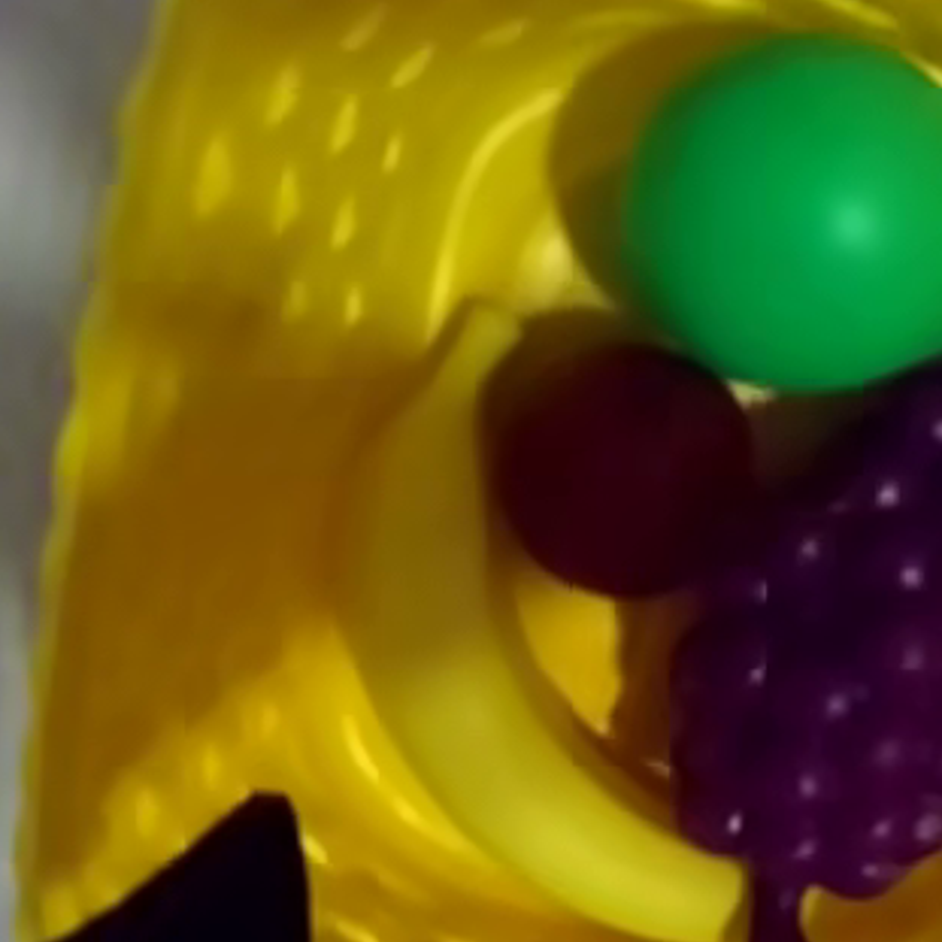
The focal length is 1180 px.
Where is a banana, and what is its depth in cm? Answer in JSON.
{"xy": [540, 801], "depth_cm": 23.2}
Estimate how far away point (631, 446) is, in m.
0.21
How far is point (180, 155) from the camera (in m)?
0.14
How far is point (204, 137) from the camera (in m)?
0.15
